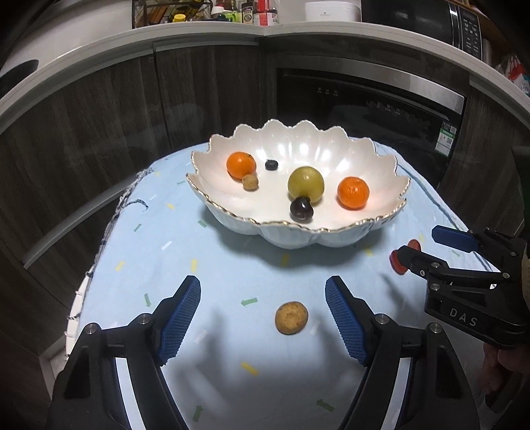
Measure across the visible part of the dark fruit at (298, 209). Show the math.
Actual span ≈ 2.7 cm
Edge pixels: (290, 209), (313, 209)
Span in the image = 313 − 290 = 23 px
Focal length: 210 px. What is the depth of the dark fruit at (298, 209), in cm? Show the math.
Distance from the camera = focal length × actual span ÷ span in the image = 210 × 2.7 ÷ 23 = 24.7 cm
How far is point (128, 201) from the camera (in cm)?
27.9
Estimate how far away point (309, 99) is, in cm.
54.0
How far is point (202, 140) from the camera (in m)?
0.563
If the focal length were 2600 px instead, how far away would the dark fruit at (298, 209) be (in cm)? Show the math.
Distance from the camera = focal length × actual span ÷ span in the image = 2600 × 2.7 ÷ 23 = 305.2 cm
